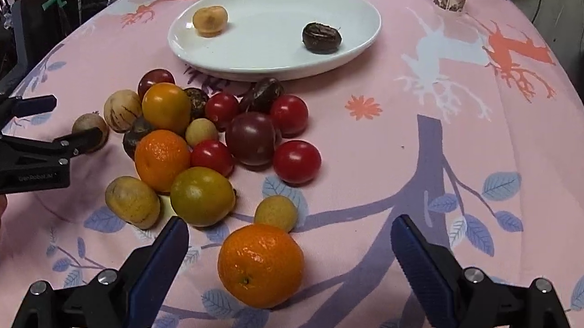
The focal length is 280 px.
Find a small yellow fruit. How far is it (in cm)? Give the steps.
Location: (276, 210)
Edges: (257, 206), (297, 217)
Apparent size = √((297 − 257)² + (217 − 206)²) = 41 px
True size ≈ 2.5 cm
Distance from the camera = focal length × true size ÷ apparent size = 280 × 2.5 ÷ 41 = 17.1 cm
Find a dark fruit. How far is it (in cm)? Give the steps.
Location: (251, 135)
Edges: (250, 112), (250, 165)
Apparent size = 165 − 112 = 53 px
True size ≈ 3.8 cm
Distance from the camera = focal length × true size ÷ apparent size = 280 × 3.8 ÷ 53 = 20.1 cm
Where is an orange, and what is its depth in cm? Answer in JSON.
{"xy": [261, 263], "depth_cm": 12.4}
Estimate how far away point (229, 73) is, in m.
0.234
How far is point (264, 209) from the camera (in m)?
0.163
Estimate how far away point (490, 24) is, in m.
0.348
